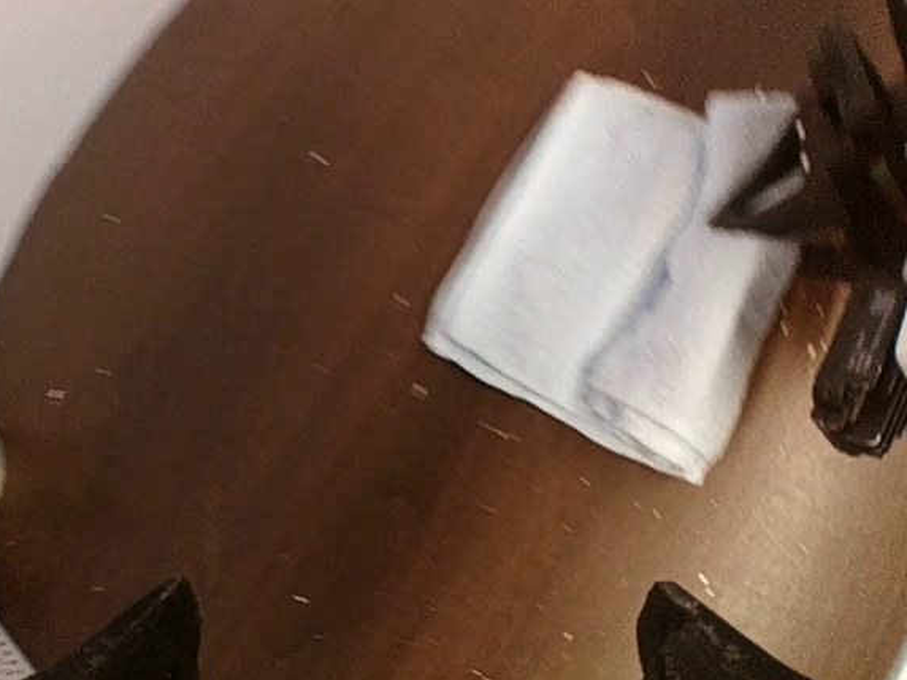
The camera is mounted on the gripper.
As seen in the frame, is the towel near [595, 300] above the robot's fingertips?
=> yes
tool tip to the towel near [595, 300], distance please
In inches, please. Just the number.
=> 7.2
